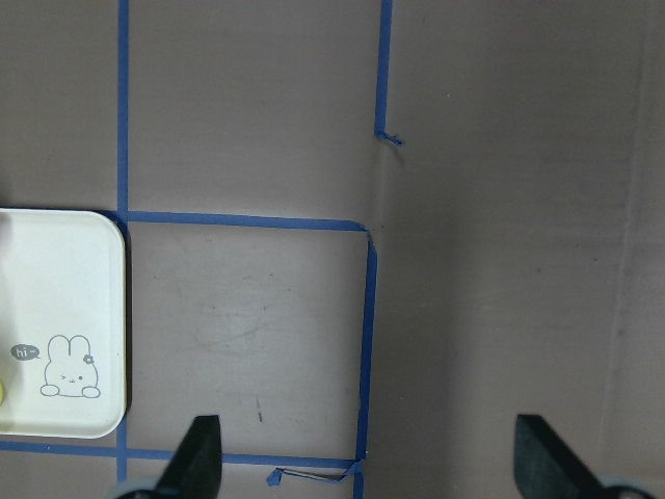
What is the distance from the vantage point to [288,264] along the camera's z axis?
1.519 ft

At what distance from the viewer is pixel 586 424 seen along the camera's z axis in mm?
478

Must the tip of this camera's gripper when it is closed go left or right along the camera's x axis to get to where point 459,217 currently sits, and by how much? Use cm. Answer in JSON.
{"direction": "right", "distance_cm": 10.6}

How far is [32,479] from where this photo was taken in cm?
48.9

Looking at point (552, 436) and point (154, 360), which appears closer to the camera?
point (552, 436)

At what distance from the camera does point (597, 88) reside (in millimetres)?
443

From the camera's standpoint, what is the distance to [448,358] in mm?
471

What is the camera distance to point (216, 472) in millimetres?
141

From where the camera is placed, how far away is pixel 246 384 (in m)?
0.476

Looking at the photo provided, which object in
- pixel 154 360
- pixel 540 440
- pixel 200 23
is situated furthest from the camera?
pixel 154 360

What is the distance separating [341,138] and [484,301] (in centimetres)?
20.8

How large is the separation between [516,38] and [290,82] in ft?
0.691

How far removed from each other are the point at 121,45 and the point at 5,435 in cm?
40.1

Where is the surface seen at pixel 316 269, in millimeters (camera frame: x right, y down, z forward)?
(-18, 18, 463)

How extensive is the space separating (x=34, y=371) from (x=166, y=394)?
13.2cm

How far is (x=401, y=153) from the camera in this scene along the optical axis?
1.479ft

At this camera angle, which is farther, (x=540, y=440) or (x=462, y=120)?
(x=462, y=120)

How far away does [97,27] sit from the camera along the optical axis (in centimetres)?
44.2

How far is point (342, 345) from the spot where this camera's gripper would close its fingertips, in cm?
31.3

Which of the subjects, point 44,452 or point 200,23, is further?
point 44,452

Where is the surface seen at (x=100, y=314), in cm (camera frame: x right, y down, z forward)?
(-22.8, 6.1, 46.9)

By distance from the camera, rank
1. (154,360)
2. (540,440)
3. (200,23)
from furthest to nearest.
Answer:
(154,360)
(200,23)
(540,440)

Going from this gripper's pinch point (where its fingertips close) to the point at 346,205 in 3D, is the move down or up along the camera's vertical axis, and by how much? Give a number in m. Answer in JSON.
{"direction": "up", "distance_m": 0.101}

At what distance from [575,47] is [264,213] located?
32.4 centimetres

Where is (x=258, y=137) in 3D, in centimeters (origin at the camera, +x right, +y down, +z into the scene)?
(-7.2, -10.6, 45.1)

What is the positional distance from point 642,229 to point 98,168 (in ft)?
1.703

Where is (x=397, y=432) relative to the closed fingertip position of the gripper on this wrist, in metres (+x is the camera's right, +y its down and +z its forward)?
(0.050, 0.123, 0.320)
